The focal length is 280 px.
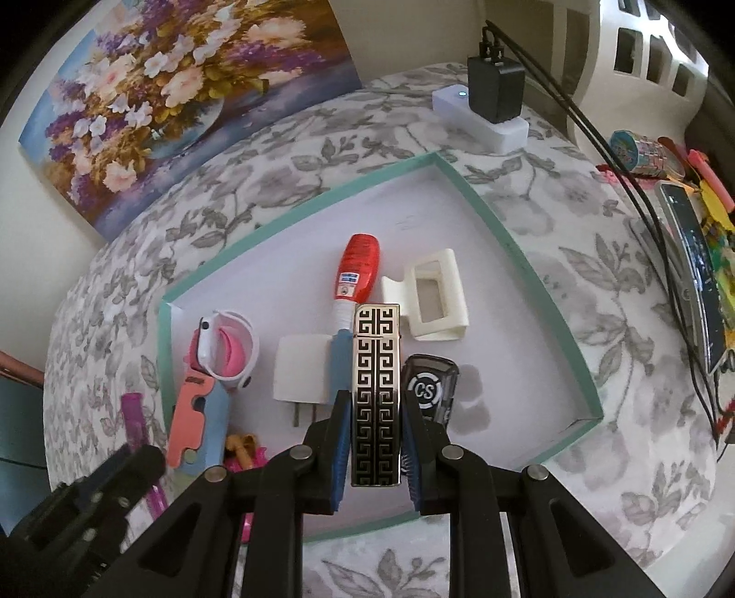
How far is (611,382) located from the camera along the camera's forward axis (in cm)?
14.2

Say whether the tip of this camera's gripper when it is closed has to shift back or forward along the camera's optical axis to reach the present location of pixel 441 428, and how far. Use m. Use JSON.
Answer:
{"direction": "back", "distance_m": 0.035}

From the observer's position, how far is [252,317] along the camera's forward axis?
0.220 m

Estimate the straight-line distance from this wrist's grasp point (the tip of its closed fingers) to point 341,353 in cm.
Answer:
3.4

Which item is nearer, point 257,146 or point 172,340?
point 172,340

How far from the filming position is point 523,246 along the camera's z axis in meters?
0.189

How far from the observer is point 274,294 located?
0.221m

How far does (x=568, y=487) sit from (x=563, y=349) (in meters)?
0.093

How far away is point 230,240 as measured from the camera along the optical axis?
0.263 metres

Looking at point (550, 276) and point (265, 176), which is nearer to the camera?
point (550, 276)

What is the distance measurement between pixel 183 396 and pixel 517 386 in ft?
0.729

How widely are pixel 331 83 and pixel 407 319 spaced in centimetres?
39.2

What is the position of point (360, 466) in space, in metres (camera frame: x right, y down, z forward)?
(-0.005, 0.059, 0.107)

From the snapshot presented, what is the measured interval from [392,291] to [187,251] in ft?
0.889

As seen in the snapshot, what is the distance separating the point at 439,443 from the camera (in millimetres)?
86

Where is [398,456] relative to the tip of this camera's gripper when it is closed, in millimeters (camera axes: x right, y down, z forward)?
(10, 18, -21)

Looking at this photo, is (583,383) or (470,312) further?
(470,312)

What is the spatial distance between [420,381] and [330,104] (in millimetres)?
404

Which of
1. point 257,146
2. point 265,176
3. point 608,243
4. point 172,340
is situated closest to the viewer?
point 608,243

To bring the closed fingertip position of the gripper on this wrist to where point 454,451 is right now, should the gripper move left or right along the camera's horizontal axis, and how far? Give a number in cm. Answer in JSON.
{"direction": "right", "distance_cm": 2.4}

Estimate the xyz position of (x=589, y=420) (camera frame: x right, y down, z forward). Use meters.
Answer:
(0.131, 0.058, 0.126)

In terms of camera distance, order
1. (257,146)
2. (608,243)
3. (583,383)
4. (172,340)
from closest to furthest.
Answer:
(583,383), (608,243), (172,340), (257,146)

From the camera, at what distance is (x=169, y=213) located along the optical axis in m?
0.332

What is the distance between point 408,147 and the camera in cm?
25.0

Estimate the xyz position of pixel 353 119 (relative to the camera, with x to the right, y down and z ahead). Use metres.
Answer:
(-0.024, -0.261, 0.291)

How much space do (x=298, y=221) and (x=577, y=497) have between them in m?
0.300

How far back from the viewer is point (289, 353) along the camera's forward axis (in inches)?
6.67
